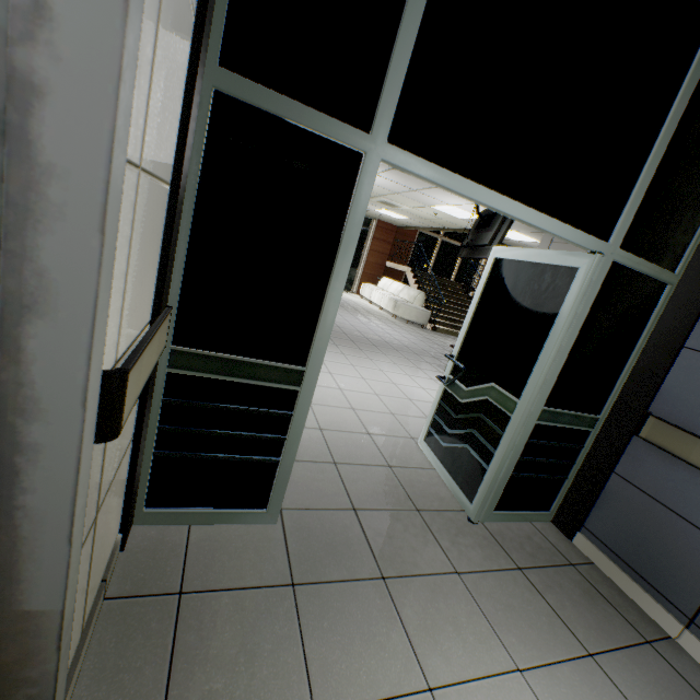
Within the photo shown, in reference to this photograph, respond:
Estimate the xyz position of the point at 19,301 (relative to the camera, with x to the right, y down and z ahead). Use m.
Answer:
(-0.55, -0.08, 0.58)

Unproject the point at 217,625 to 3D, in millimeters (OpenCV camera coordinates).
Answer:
(-546, 1131, 1438)

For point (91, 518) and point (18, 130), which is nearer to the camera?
point (18, 130)

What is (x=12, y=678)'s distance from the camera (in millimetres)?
819

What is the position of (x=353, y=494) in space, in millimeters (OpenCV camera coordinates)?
(27, 1024, 2473)

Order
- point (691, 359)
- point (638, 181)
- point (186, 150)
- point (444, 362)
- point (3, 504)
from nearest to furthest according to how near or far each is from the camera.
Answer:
1. point (3, 504)
2. point (186, 150)
3. point (638, 181)
4. point (691, 359)
5. point (444, 362)

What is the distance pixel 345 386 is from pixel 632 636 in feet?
10.4

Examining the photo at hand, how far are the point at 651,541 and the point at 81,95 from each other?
334cm

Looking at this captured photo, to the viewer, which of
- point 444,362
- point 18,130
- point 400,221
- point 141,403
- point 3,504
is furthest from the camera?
point 400,221

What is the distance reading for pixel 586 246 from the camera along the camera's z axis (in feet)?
6.66

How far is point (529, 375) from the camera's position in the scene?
7.73 feet

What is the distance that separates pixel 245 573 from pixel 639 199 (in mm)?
2944

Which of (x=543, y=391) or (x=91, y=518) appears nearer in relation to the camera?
(x=91, y=518)

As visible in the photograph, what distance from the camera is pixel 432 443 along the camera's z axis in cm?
327

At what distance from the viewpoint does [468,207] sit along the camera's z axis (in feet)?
25.6

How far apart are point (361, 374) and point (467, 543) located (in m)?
2.96

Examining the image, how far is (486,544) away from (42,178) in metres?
2.81

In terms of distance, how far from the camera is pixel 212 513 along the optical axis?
187cm

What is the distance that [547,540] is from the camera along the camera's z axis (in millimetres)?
2615

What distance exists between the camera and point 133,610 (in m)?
1.40

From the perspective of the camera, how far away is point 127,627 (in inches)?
52.8

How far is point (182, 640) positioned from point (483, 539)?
6.27 feet

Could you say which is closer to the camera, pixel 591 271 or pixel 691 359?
pixel 591 271
